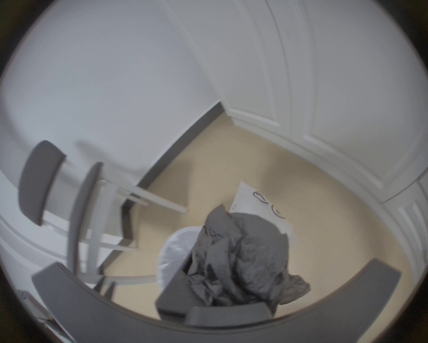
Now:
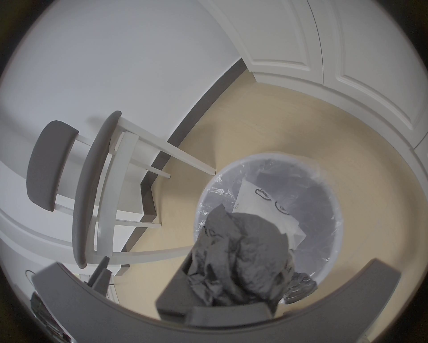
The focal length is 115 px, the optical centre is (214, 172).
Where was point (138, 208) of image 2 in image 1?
[118, 231]
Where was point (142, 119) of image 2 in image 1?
[126, 150]
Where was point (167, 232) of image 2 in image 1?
[142, 257]
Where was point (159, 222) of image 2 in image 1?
[135, 247]
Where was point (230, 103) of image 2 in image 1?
[207, 143]
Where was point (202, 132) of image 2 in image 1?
[180, 168]
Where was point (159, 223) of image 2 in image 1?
[136, 248]
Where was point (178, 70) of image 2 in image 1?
[162, 107]
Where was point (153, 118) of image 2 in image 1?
[136, 150]
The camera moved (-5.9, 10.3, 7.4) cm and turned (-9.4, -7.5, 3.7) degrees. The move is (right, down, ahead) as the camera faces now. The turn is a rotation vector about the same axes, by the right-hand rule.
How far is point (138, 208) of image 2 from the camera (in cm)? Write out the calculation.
Same point in image 1: (118, 231)
Lens distortion: too large to triangulate
Depth: about 65.1 cm
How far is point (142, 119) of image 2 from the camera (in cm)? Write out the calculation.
Same point in image 1: (126, 150)
Lens distortion: too large to triangulate
Depth: about 57.2 cm
